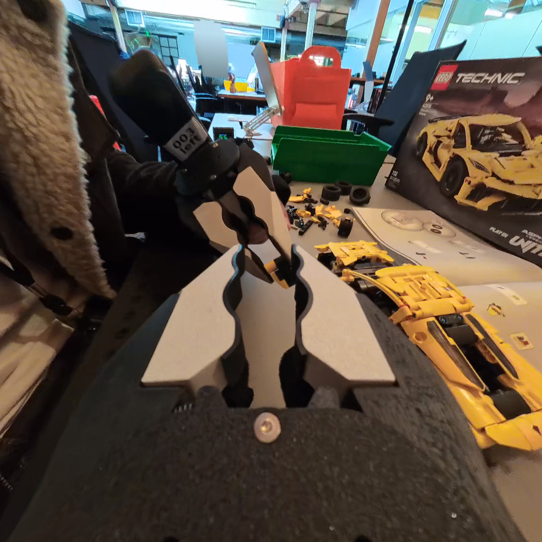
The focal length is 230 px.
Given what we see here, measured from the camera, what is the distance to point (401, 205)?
21.37 inches

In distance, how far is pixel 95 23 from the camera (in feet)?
14.964

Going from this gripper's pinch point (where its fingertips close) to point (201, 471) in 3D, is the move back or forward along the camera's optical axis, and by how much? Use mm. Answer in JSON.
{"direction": "back", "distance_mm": 109}

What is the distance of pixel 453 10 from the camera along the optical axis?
403.0 centimetres

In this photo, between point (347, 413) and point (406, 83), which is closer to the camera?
point (347, 413)

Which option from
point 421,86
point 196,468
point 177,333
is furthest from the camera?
point 421,86

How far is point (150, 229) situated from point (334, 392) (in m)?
0.362

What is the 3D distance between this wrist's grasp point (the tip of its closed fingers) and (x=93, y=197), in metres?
0.221

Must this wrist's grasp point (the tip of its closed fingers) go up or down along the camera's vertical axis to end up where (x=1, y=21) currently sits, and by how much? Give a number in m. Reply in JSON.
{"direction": "up", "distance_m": 0.130}

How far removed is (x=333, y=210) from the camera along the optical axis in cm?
47.7

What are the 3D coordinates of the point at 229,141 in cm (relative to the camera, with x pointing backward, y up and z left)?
(-22.1, 12.6, 4.0)

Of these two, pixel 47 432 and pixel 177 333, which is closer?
pixel 177 333

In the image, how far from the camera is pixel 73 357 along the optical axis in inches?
8.80

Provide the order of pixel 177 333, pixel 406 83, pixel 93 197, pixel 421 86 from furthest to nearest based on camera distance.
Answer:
pixel 406 83
pixel 421 86
pixel 93 197
pixel 177 333

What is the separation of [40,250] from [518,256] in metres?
0.668

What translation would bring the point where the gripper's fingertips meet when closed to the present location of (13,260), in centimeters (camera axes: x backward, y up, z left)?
(-3.1, -0.7, 20.6)

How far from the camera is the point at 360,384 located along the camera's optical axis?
0.062m

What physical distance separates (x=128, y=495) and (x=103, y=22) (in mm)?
7537

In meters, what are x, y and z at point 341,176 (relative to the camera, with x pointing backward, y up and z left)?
(-0.612, 0.256, -0.190)

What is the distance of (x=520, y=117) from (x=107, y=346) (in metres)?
0.656

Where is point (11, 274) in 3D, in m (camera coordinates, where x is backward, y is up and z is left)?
(-0.180, -0.003, 0.206)

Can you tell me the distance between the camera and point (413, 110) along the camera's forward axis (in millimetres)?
1122

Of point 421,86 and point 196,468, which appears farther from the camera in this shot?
point 421,86

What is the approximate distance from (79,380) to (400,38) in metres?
3.365

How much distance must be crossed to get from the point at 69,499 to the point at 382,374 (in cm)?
7.2

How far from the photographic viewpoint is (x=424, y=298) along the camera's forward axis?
0.652 ft

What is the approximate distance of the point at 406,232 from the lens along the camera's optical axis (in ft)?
1.408
